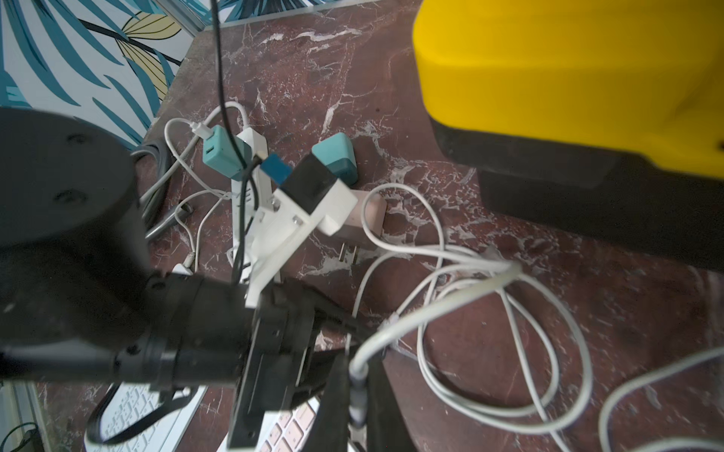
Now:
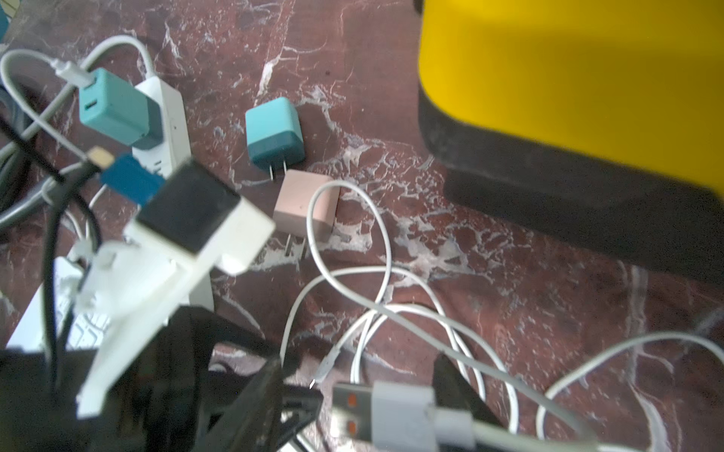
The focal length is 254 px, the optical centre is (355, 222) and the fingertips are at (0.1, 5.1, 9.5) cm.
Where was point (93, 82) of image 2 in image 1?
[212, 134]
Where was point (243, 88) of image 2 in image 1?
[310, 129]
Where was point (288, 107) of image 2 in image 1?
[345, 139]
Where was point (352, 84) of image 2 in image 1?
[397, 116]
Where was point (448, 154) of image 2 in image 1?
[455, 155]
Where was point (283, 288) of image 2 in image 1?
[337, 290]
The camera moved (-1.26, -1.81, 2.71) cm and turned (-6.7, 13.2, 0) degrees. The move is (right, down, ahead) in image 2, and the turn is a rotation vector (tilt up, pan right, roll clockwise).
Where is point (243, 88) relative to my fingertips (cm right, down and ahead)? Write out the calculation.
Same point in image 1: (310, 129)
Lens distortion: small
Without the rotation = (310, 129) rotated by (6.7, -13.2, 0) degrees = (241, 85)
Parallax in y = 85 − 88 = -3 px, too small to triangulate
Estimated depth ≈ 25.1 cm
Right of the camera ≈ -11.1 cm
Down from the camera ≈ -12.4 cm
Offset = (right, down, depth) − fingertips = (-11.1, -12.4, 25.1) − (0.1, 5.1, 9.5) = (-11.2, -17.5, 15.6) cm
Between the fingers? no
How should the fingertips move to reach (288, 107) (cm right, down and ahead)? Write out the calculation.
Same point in image 1: (345, 139)
Lens distortion: small
Without the rotation = (345, 139) rotated by (6.7, -13.2, 0) degrees = (283, 101)
Parallax in y = 101 − 107 = -6 px, too small to triangulate
Estimated depth ≈ 20.8 cm
Right of the camera ≈ -5.5 cm
Down from the camera ≈ -8.8 cm
Offset = (right, down, depth) − fingertips = (-5.5, -8.8, 20.8) − (0.1, 5.1, 9.5) = (-5.6, -13.9, 11.3) cm
Between the fingers? no
